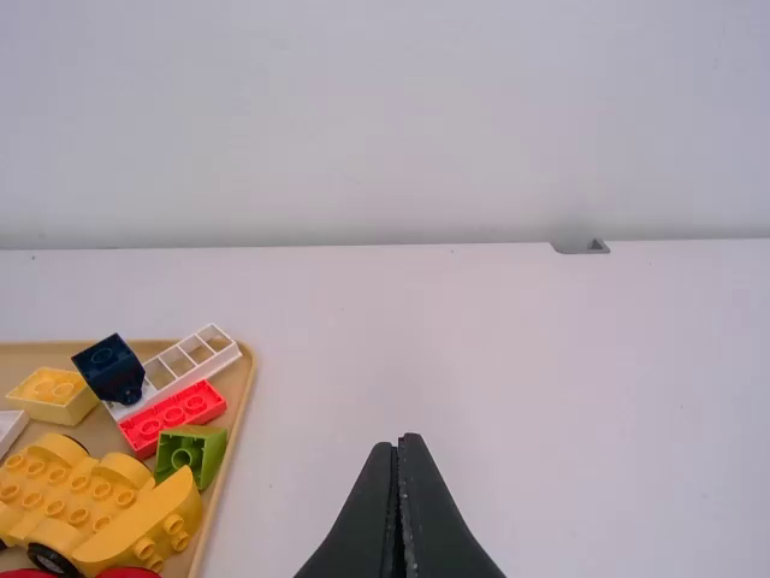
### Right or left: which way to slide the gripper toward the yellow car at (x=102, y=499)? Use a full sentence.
For alignment with the yellow car at (x=102, y=499), the direction of travel is left.

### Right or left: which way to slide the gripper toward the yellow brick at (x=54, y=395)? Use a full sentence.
For alignment with the yellow brick at (x=54, y=395), the direction of travel is left.

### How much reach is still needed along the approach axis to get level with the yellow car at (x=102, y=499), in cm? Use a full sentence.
For the fingertips to be even with the yellow car at (x=102, y=499), the arm must advance 11.0 centimetres.

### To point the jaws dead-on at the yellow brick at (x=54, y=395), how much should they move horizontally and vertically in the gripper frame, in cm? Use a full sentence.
To center the yellow brick at (x=54, y=395) on the tool axis, the gripper moves 24.0 centimetres left and 13.5 centimetres down.

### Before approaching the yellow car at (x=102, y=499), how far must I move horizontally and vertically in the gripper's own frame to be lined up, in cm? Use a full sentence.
The in-plane displacement from the gripper axis to the yellow car at (x=102, y=499) amounts to 16.1 centimetres left and 14.1 centimetres down.

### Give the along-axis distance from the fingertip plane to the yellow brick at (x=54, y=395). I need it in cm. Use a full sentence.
Moving straight along its axis, the tool tip reaches the level of the yellow brick at (x=54, y=395) after 19.2 centimetres.

